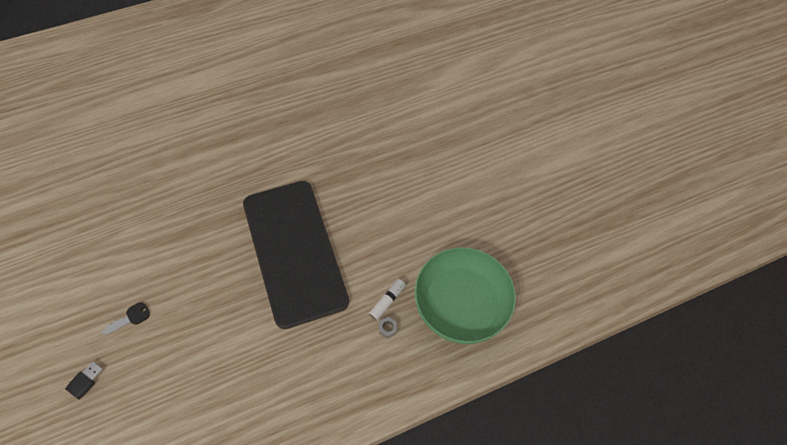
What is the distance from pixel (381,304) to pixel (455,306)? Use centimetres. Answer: ~6.9 cm
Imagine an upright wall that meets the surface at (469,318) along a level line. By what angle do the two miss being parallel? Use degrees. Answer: ~90°
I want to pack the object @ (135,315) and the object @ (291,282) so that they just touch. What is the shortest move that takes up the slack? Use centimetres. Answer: ~10.7 cm
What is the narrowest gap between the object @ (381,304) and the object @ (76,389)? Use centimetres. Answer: ~23.7 cm
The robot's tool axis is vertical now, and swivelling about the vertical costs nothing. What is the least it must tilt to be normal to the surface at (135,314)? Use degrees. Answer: ~0°
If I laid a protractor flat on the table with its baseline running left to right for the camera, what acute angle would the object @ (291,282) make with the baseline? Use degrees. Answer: ~70°
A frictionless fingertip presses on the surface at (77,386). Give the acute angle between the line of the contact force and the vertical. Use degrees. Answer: ~1°
